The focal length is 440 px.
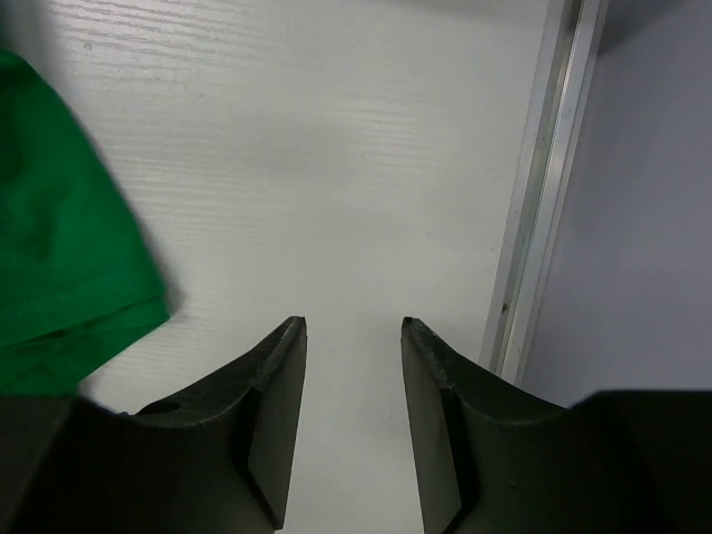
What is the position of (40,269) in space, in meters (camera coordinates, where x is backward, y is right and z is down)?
(-0.213, -0.153, 0.002)

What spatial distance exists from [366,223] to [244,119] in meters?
0.080

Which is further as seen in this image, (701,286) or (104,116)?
(104,116)

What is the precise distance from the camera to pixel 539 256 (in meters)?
0.264

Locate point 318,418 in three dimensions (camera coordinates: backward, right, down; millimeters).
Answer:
(-256, -19, 90)

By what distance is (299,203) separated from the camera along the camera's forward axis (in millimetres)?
226

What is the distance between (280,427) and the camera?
106 mm

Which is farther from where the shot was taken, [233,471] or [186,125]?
[186,125]

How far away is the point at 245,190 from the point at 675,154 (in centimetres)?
20.3

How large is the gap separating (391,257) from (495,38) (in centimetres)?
12.0

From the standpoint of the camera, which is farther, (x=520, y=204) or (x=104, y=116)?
(x=520, y=204)

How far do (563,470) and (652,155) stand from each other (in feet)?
0.732

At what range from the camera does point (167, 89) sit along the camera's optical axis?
0.684 feet

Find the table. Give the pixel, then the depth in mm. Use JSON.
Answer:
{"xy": [335, 167], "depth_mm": 222}

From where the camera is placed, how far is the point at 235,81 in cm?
21.0

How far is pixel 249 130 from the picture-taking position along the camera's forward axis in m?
0.216

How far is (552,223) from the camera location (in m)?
0.262

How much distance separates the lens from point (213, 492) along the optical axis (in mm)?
60
